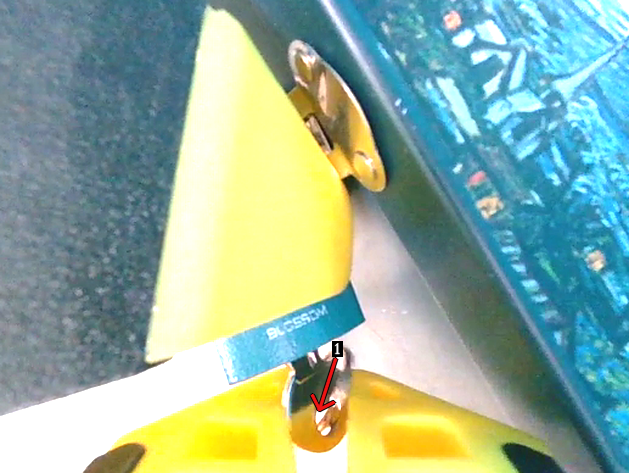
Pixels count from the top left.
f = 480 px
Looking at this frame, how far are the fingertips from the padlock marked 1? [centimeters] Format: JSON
{"value_cm": 1.7}
